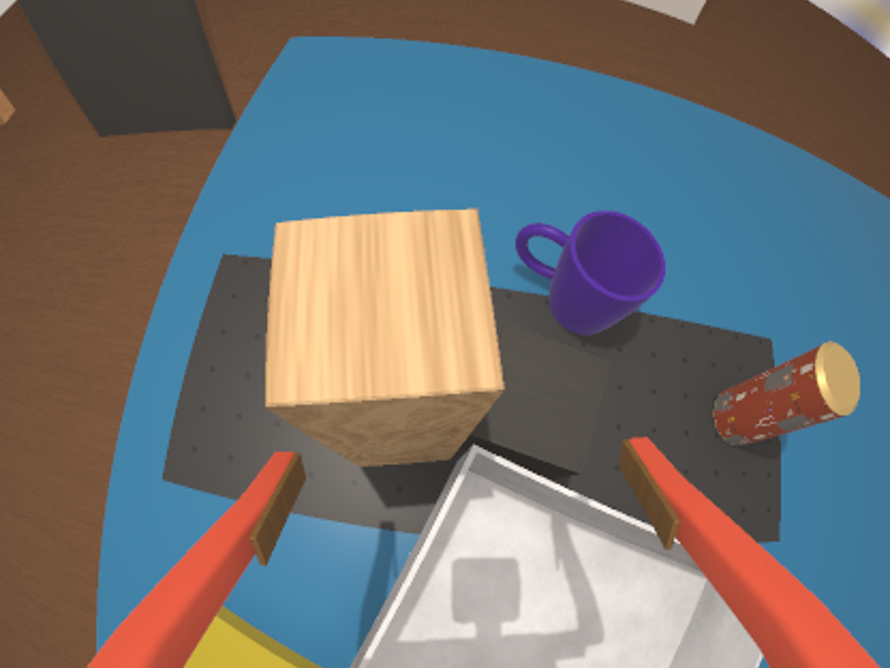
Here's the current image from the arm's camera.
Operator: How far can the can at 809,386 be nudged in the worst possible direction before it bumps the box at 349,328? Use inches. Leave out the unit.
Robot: 9
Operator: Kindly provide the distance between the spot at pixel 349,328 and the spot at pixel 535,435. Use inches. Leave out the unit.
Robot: 7
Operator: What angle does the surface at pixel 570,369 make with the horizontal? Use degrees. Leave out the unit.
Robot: 0
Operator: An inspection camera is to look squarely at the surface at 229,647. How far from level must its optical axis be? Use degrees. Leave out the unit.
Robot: 90
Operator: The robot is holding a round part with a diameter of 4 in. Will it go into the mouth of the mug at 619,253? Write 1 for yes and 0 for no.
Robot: 0
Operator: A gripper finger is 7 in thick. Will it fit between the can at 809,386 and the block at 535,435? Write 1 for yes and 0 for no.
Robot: 0
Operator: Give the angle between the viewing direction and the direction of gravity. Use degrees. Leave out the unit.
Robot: 21
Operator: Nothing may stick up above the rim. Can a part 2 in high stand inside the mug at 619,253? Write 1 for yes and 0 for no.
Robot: 1
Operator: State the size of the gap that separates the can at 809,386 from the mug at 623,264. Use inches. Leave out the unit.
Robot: 4
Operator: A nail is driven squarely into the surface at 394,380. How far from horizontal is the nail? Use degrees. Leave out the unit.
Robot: 90
